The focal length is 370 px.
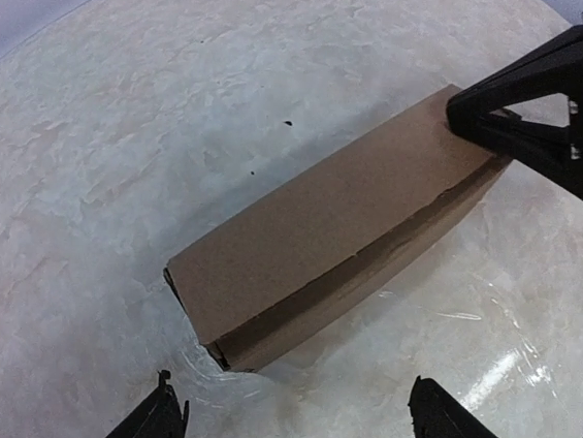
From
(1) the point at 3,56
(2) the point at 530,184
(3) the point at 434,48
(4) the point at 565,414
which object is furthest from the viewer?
(1) the point at 3,56

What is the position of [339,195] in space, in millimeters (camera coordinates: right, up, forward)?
(20, 10, 151)

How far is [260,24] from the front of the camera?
1.114ft

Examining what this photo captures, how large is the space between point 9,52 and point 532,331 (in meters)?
0.654

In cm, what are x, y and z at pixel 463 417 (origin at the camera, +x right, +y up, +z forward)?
(3.9, -4.5, 6.8)

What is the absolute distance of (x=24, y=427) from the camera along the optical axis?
7.49 inches

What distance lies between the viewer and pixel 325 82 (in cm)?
30.4

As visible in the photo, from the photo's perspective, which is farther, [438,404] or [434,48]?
[434,48]

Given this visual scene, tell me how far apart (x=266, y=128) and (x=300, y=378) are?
0.187 meters

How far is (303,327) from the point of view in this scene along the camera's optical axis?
0.160 metres

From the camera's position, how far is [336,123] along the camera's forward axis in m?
0.286

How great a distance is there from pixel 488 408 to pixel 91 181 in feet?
1.129

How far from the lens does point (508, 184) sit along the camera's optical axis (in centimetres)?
26.2

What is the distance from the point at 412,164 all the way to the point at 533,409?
20.0 cm

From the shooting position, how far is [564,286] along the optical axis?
0.227 m

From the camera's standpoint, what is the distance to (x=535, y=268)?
23.4 cm

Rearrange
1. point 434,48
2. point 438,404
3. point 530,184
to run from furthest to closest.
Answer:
1. point 434,48
2. point 530,184
3. point 438,404

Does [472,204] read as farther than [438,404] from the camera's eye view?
Yes

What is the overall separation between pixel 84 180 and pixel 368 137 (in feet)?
0.769

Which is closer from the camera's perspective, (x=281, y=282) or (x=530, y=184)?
(x=281, y=282)

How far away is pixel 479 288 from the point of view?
0.230 meters

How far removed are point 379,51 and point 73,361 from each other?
14.62 inches

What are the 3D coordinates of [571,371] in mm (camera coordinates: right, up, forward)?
(210, -114, 201)
